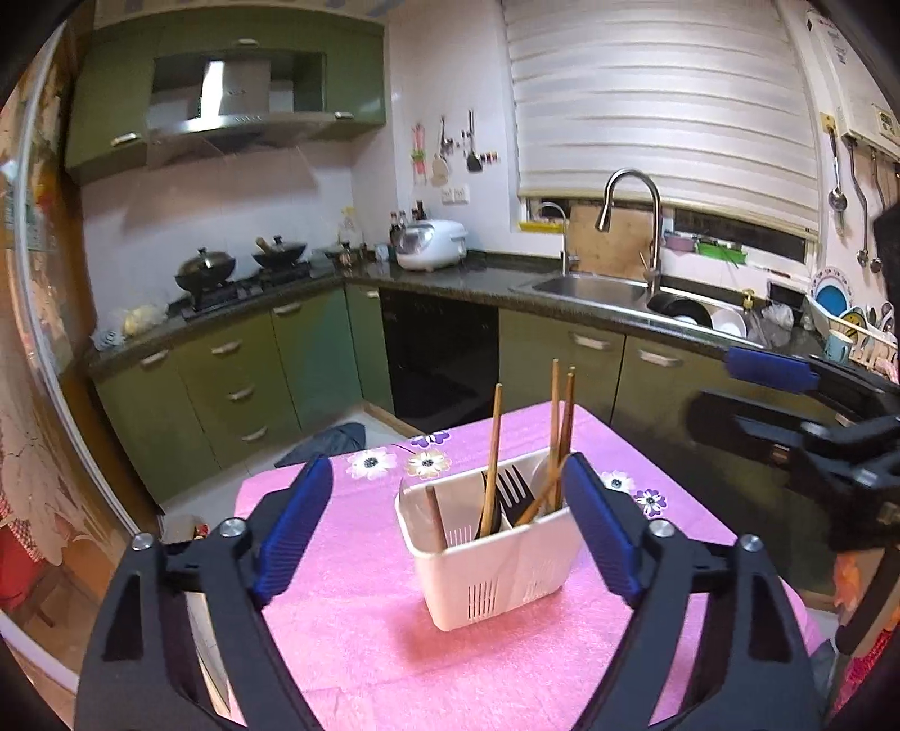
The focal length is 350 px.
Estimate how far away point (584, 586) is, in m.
0.286
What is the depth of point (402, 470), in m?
0.476
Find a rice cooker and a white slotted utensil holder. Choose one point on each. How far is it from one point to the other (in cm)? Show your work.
Rice cooker: at (429, 244), depth ≈ 137.4 cm
White slotted utensil holder: at (470, 582), depth ≈ 21.3 cm
Gap across the image ≈ 67.3 cm
Depth gap = 137.4 − 21.3 = 116.1 cm
Distance = √(gap across the image² + depth gap²) = √(67.3² + 116.1²) = 134.2 cm
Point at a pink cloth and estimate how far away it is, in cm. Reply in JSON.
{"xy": [364, 650], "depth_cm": 23.7}
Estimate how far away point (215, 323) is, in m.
1.174
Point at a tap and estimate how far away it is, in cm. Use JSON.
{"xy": [654, 270], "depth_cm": 100.4}
